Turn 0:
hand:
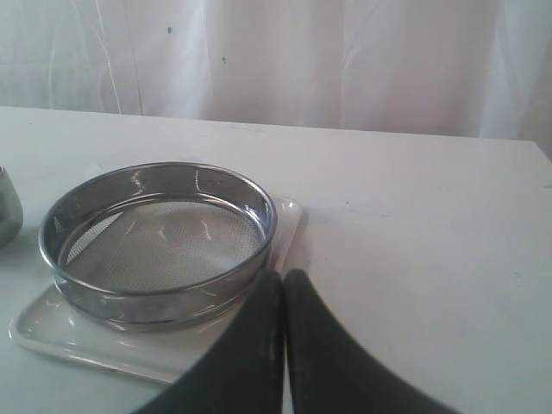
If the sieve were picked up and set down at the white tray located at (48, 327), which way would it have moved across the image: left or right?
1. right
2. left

2

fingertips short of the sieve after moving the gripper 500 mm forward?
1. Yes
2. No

2

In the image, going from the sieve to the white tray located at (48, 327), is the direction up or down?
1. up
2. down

2

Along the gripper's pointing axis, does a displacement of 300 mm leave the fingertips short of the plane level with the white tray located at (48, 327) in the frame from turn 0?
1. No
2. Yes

1

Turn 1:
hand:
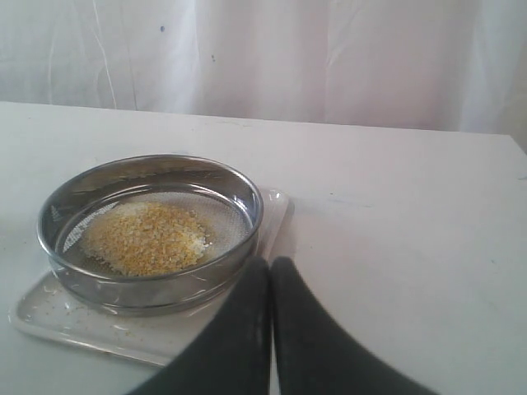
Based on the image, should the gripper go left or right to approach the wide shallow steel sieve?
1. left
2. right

1

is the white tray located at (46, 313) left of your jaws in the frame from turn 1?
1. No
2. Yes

2

